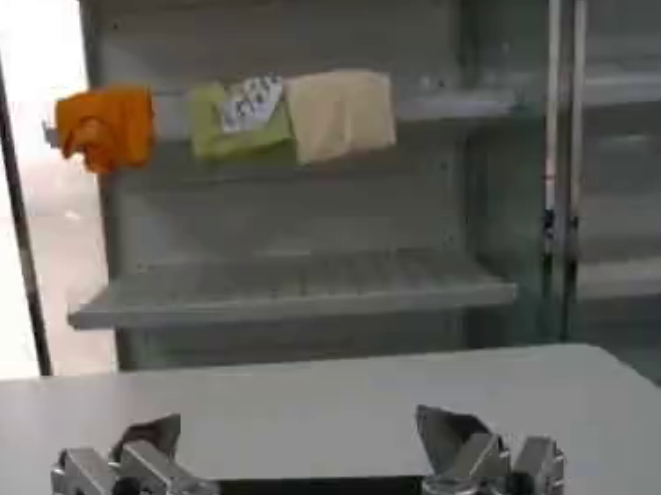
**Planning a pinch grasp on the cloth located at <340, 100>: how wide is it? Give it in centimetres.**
18.5 centimetres

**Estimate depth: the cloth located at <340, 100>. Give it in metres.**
1.115 metres

